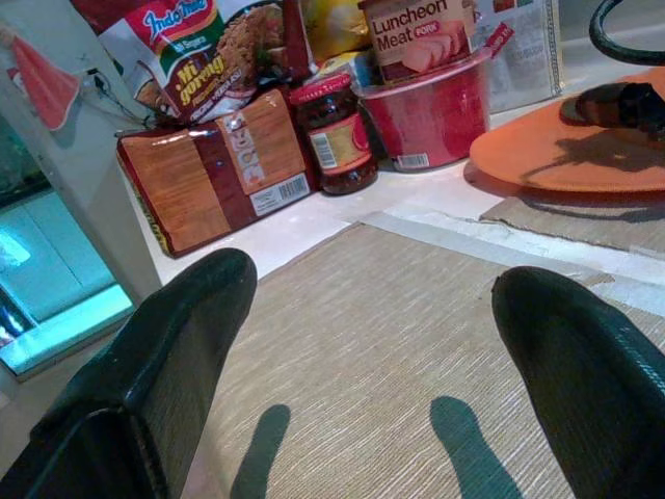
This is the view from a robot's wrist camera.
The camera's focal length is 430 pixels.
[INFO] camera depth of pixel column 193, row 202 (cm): 39.2
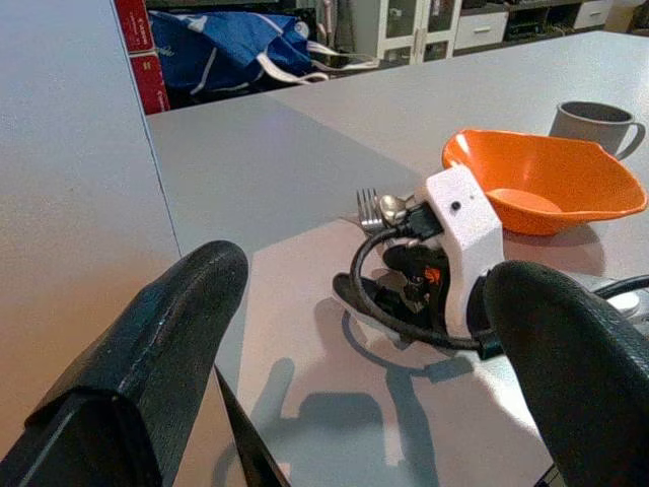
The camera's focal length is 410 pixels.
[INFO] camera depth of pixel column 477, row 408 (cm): 25.7
